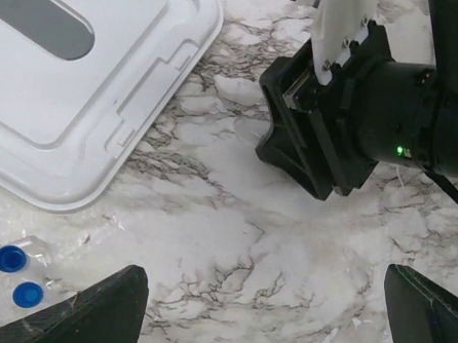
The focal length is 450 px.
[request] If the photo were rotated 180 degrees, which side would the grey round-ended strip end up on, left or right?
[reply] right
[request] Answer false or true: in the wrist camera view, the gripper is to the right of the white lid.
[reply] true
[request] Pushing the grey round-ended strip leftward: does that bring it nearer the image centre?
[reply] no
